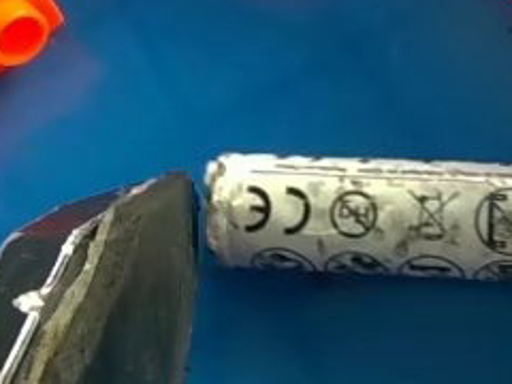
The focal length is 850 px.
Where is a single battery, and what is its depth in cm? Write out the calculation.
Location: (412, 222)
Edges: (411, 275), (415, 160)
Span in pixels = √((415 - 411)² + (275 - 160)²) = 115 px
Actual span ≈ 1.3 cm
Distance = focal length × actual span / span in pixels = 850 × 1.3 / 115 = 9.6 cm
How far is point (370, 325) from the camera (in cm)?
9.9
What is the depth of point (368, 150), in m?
0.110
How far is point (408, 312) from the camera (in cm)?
9.9
